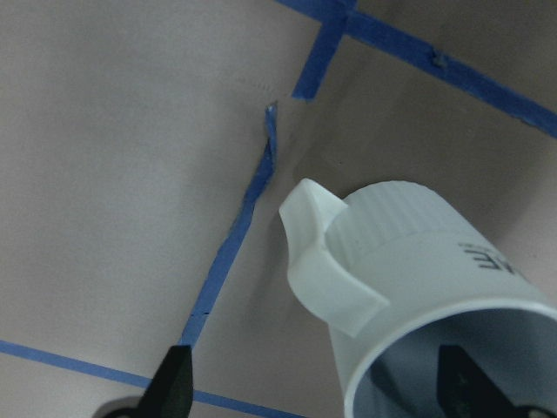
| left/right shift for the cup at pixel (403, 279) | Right by 3 cm |
